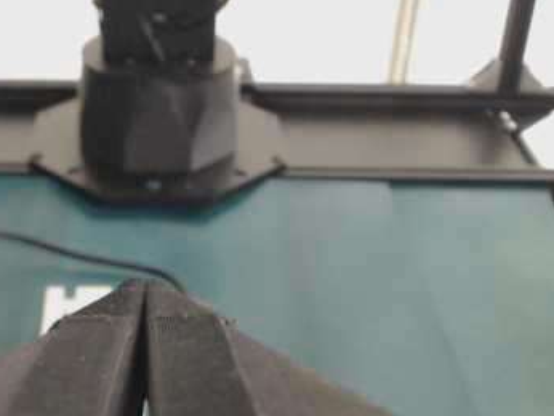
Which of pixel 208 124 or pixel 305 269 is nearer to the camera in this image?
pixel 305 269

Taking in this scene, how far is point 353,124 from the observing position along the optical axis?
0.91m

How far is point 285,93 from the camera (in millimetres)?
938

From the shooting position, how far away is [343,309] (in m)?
0.65

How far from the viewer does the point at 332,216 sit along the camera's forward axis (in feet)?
2.49

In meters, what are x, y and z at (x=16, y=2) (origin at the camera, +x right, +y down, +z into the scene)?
(-0.258, -0.205, 1.006)

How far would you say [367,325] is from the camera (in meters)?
0.64

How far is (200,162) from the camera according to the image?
0.80m

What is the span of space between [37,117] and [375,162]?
0.29 m

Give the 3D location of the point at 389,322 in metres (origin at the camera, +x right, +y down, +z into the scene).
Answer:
(0.070, 0.072, 0.645)

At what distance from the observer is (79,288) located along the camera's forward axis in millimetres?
656

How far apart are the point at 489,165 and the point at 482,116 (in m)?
0.10

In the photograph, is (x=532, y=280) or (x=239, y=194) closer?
(x=532, y=280)

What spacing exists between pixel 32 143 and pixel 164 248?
7.51 inches

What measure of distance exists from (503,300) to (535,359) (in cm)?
6.2

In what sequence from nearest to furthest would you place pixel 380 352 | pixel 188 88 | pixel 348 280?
1. pixel 380 352
2. pixel 348 280
3. pixel 188 88

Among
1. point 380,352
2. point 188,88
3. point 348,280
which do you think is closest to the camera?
point 380,352

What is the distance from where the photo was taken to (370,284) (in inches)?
26.91

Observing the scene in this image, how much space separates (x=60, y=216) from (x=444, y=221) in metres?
0.28

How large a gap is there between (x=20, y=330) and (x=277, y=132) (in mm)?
330

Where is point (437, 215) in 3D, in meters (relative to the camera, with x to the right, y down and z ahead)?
(0.118, 0.006, 0.771)

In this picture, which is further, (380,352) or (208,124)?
(208,124)

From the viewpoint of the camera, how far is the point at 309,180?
0.81 m
